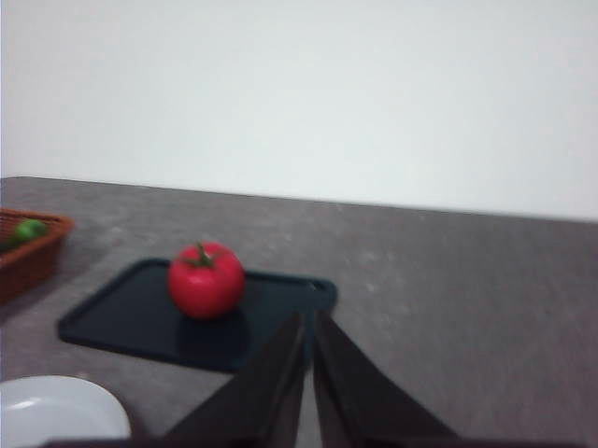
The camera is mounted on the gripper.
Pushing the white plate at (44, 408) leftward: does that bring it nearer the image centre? no
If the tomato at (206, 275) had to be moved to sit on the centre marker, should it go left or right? right
